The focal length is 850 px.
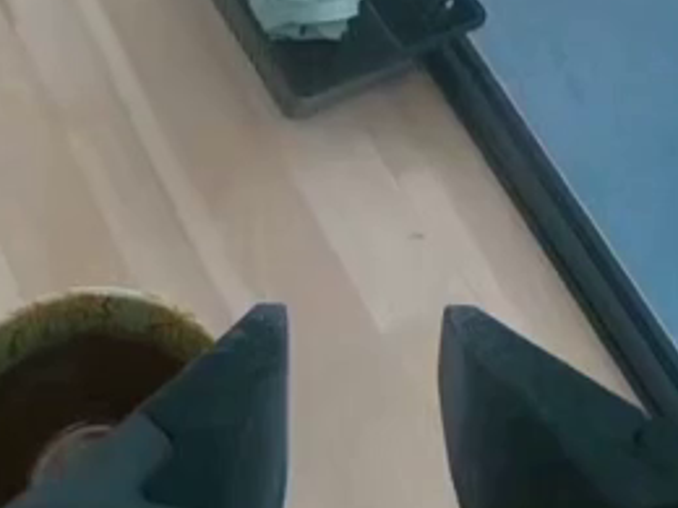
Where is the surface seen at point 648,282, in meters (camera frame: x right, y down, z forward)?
(0.521, 0.046, 1.475)

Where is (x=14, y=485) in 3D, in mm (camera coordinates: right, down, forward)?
(-122, 87, 311)

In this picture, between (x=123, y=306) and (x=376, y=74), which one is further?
(x=376, y=74)

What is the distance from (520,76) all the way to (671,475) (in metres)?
1.581

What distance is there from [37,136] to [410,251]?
190mm

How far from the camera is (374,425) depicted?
38.3cm

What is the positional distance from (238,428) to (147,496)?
14mm

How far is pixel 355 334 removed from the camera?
39.6cm

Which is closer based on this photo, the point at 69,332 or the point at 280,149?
the point at 69,332

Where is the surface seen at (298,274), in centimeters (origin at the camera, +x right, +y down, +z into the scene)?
(-2.0, 0.9, 40.0)

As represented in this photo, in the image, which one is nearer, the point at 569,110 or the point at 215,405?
the point at 215,405

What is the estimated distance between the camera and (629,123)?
160.8 centimetres

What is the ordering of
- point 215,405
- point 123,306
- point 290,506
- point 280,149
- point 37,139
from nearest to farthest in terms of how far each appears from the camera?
point 215,405
point 123,306
point 290,506
point 37,139
point 280,149

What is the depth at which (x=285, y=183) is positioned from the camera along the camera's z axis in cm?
41.6

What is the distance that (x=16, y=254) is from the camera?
36.9cm

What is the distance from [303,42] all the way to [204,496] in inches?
15.84

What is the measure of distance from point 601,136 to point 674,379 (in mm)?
1236

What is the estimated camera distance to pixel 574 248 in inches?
16.78

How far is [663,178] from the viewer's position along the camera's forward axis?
157.6 centimetres

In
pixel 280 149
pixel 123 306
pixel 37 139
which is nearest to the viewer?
pixel 123 306

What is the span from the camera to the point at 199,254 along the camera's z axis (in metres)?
0.391

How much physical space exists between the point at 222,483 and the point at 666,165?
5.423ft

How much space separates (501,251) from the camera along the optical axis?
43.2cm
